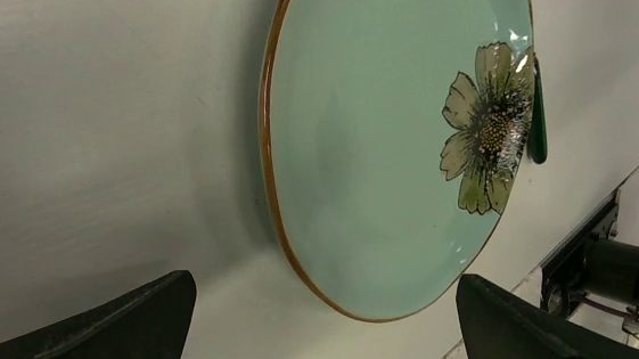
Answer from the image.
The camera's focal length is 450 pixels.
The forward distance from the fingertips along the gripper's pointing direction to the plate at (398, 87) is 11 cm.
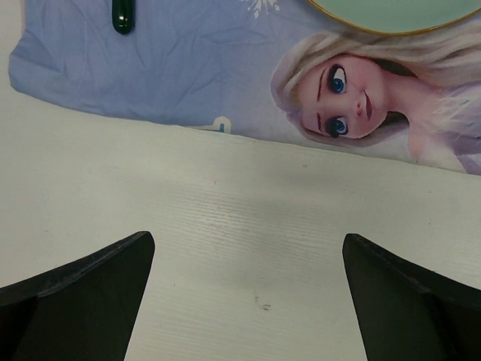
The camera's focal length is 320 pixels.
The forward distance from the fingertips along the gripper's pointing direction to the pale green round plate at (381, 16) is 16 cm.
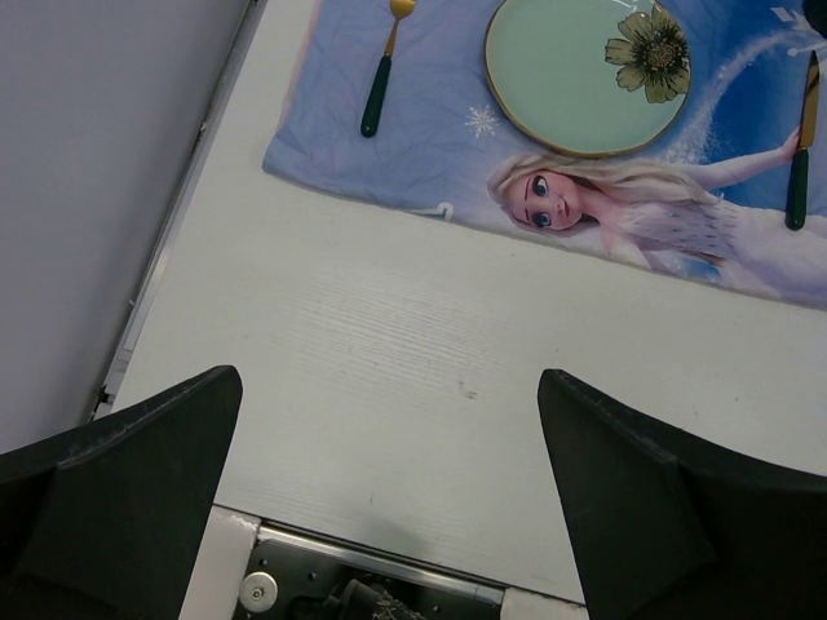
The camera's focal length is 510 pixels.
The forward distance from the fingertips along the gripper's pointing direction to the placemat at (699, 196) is 30 cm.
